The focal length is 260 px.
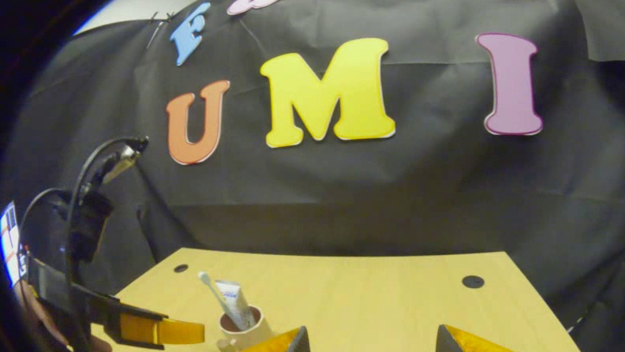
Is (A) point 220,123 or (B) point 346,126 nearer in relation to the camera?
(B) point 346,126

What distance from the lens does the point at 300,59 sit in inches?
25.47

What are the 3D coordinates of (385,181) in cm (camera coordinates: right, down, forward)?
(18.3, 1.3, 61.8)

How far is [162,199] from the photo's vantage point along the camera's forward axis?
92.8 centimetres

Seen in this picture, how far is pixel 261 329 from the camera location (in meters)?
0.341

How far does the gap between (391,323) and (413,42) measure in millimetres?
748

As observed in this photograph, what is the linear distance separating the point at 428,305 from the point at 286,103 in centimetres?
66.9

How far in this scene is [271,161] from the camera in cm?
72.5

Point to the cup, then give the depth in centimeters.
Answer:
(244, 334), 31.9 centimeters

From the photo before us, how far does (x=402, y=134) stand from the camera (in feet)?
1.910

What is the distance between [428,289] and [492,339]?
0.699 feet

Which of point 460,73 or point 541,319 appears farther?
point 460,73

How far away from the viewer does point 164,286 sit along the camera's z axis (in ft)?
1.956

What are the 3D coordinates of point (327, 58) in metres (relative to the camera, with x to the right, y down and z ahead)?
(0.020, -0.366, 0.622)

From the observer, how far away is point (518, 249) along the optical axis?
19.69 inches

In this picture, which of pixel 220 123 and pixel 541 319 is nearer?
pixel 541 319

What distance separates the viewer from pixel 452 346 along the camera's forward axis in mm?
83

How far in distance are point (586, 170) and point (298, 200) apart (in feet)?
2.753
